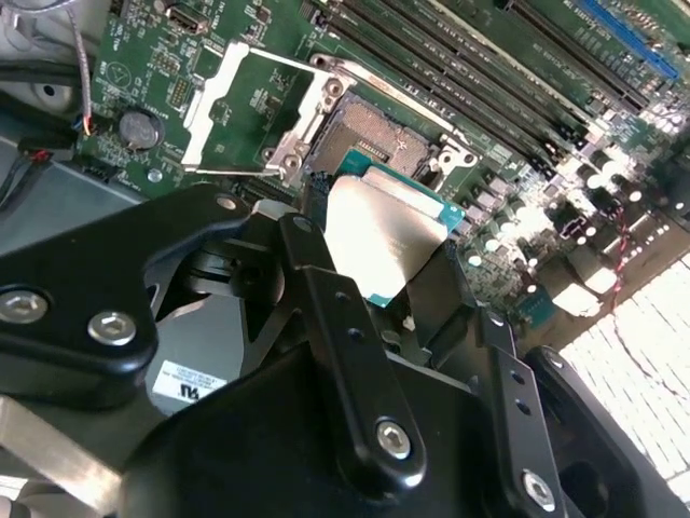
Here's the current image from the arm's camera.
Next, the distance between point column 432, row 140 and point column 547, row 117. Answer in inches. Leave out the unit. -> 2.3
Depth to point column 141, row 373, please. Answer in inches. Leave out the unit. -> 2.5
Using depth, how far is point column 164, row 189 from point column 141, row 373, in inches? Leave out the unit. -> 8.4
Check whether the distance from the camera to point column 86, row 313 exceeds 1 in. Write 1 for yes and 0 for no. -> 1
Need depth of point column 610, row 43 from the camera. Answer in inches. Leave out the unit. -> 7.8
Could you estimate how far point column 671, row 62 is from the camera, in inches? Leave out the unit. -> 7.5
